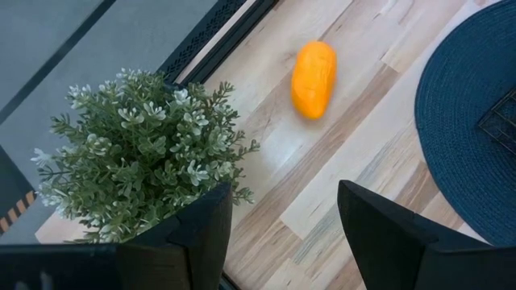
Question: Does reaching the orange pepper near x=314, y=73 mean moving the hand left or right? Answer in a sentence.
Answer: To reach the orange pepper near x=314, y=73, the hand has to go right.

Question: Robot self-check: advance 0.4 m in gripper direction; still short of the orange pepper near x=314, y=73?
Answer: No

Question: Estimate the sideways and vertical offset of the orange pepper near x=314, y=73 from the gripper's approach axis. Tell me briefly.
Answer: Go 0.060 m right and 0.030 m up.

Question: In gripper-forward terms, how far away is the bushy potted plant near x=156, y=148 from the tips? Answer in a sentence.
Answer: The remaining forward travel before the fingers are even with the bushy potted plant near x=156, y=148 is 0.089 m.

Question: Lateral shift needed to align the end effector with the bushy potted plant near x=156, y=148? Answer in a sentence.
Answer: The TCP must translate sideways to align with the bushy potted plant near x=156, y=148, by 0.089 m left.

